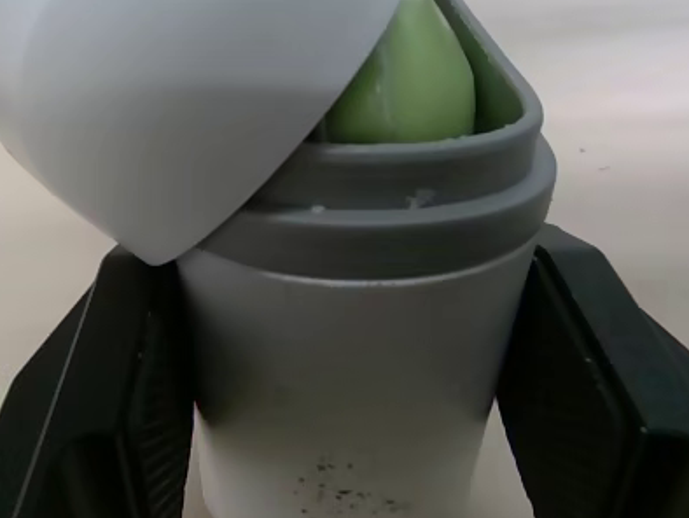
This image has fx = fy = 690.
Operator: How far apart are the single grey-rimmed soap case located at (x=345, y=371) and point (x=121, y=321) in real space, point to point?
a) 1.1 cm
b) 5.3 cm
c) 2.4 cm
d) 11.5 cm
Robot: c
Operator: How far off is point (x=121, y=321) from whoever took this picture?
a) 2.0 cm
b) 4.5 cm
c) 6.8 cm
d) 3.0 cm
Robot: c
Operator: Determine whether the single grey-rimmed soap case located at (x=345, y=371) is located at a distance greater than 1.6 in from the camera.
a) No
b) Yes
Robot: b
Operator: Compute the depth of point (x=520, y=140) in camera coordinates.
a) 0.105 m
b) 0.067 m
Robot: b
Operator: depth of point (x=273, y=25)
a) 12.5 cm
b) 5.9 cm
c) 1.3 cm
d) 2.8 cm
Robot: b
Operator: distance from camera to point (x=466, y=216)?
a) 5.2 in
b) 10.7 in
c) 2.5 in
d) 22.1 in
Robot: c
